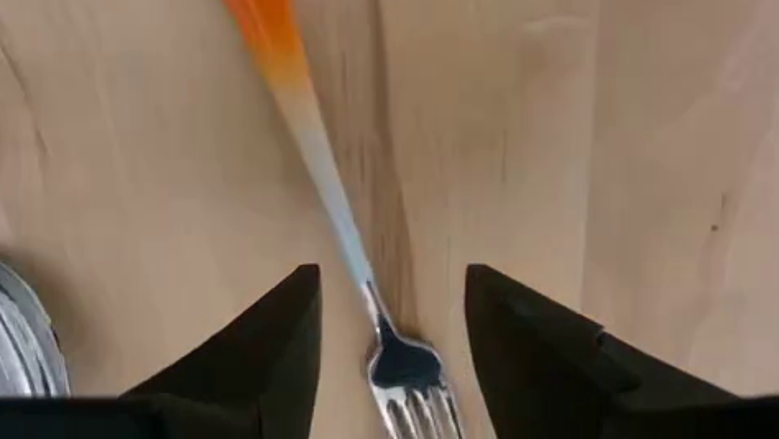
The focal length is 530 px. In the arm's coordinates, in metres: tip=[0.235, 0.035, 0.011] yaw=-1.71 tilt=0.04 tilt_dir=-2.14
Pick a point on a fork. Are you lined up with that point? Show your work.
Fork: pixel (319, 175)
Spot straight below the gripper: (391, 244)
Gap right in the image ≈ -0.017 m
Gap up in the image ≈ 0.019 m
Image right, in the arm's axes = (cos(yaw), sin(yaw)) = (cos(-1.71), sin(-1.71)) = (-0.139, -0.990)
Image up, in the arm's axes = (-sin(yaw), cos(yaw)) = (0.990, -0.139)
Move = gap right · image right + gap up · image up = -0.017 · (-0.139, -0.990) + 0.019 · (0.990, -0.139) = (0.021, 0.014) m
Goal = tip + move = (0.235, 0.035) + (0.021, 0.014) = (0.256, 0.049) m
Distance to move = √(0.021² + 0.014²) = 0.025 m
Lined up (within 0.02 m)? 0.025 ≥ 0.02, so no
